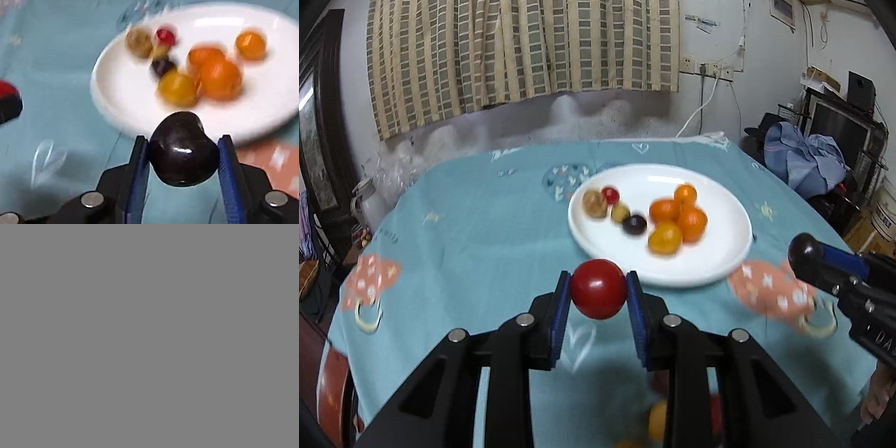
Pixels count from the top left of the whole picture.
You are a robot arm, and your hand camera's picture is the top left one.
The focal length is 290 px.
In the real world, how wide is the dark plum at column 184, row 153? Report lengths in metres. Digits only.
0.027

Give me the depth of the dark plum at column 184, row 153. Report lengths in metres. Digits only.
0.116

